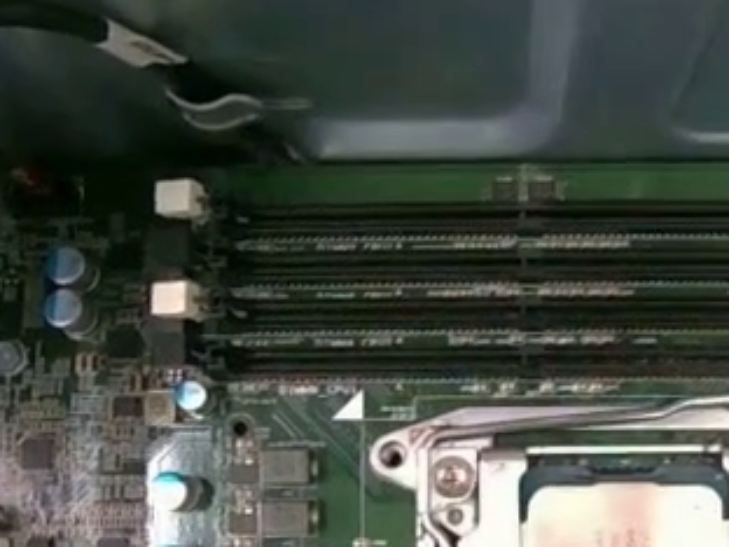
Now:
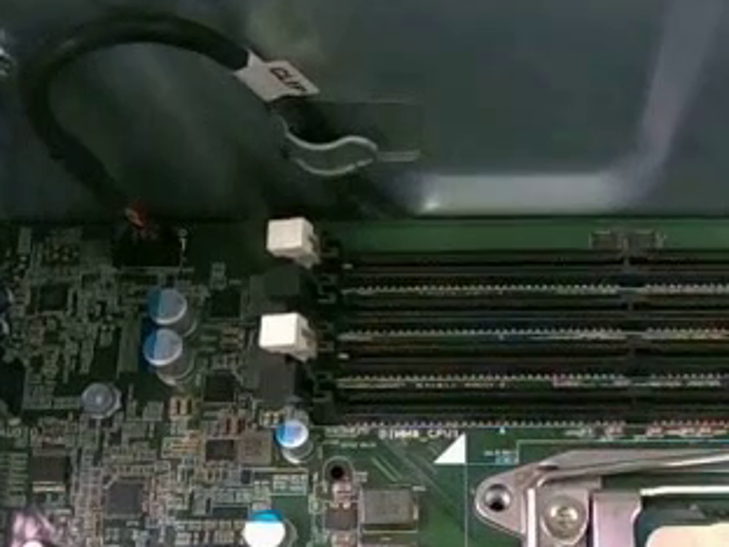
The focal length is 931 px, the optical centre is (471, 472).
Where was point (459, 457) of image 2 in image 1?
[356, 412]
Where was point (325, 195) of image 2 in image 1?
[221, 140]
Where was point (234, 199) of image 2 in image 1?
[129, 146]
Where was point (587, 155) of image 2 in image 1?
[480, 106]
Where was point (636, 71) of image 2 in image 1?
[514, 36]
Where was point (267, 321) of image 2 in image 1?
[157, 289]
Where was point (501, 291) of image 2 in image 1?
[399, 243]
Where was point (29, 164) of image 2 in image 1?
out of view
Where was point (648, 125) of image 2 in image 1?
[536, 82]
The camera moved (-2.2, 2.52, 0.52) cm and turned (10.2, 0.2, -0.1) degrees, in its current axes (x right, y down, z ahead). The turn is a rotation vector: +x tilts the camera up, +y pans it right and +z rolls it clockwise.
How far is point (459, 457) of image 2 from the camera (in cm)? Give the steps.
Same point in image 1: (356, 412)
Lens distortion: small
With the camera's turn undone = (356, 412) rotated by (-10.2, -0.2, 0.1) degrees = (352, 578)
Disparity in y = 578 - 457 = 121 px
Pixels from centre = 578 - 472 = 106 px
Depth = (focal length * move down - pixels from centre * move ahead) / disparity = (931 * 2.52 - 106 * 0.52) / 121 = (2346.12 - 55.12) / 121 = 2291 / 121 = 18.9 cm
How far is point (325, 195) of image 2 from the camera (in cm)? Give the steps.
Same point in image 1: (221, 140)
Lens distortion: small
With the camera's turn undone = (221, 140) rotated by (-10.2, -0.2, 0.1) degrees = (229, 317)
Disparity in y = 317 - 195 = 122 px
Pixels from centre = 317 - 472 = -155 px
Depth = (focal length * move down - pixels from centre * move ahead) / disparity = (931 * 2.52 - (-155) * 0.52) / 122 = (2346.12 - (-80.6)) / 122 = 2426.72 / 122 = 19.9 cm
